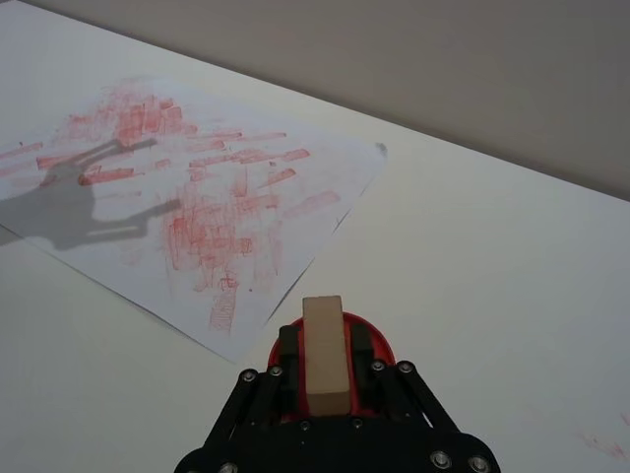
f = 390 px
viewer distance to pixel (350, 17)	30.6 cm
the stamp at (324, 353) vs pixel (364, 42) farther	pixel (364, 42)
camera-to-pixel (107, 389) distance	20.4 cm
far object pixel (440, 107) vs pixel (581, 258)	pixel (440, 107)
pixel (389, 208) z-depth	27.2 cm
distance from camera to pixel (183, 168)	30.7 cm
